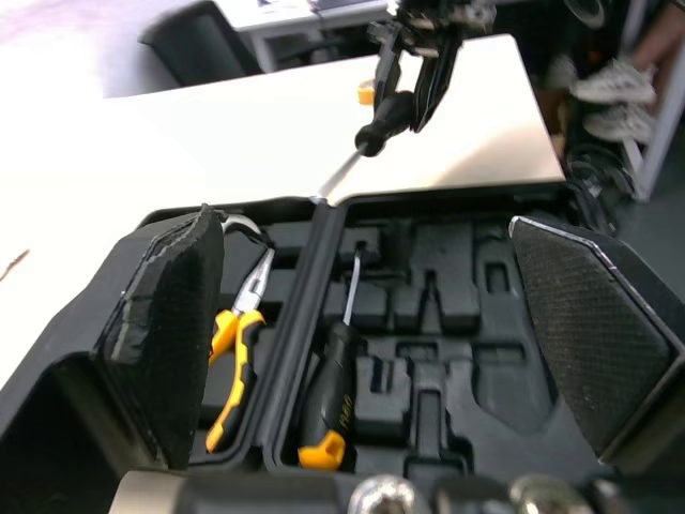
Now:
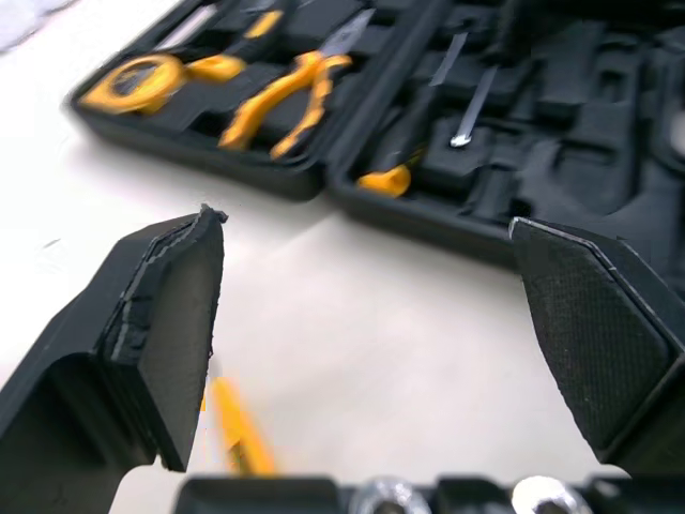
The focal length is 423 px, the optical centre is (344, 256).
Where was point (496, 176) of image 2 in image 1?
[427, 402]
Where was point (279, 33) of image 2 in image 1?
hidden
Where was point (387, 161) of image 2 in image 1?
[319, 426]
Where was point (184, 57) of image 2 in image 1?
hidden
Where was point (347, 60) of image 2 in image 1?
[258, 317]
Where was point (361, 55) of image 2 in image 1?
[272, 305]
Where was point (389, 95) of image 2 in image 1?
[306, 346]
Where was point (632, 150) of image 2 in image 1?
[536, 343]
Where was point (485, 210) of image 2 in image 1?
[427, 447]
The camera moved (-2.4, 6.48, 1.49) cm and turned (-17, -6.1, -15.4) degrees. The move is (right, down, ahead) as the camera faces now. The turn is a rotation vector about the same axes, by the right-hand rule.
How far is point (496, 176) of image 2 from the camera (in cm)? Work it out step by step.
In image 1: (427, 402)
Lens distortion: small
Corrected for the turn = (427, 402) rotated by (17, 6.1, 15.4) degrees = (444, 296)
Parallax in y = 296 - 176 = 120 px
Pixels from centre = 296 - 256 = 40 px
Depth = (focal length * move down - pixels from centre * move ahead) / parallax = (423 * 6.48 - 40 * 1.49) / 120 = (2741.04 - 59.6) / 120 = 2681.44 / 120 = 22.3 cm
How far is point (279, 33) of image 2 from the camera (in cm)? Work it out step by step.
In image 1: hidden, so can't triangulate
Depth ≈ 28.2 cm
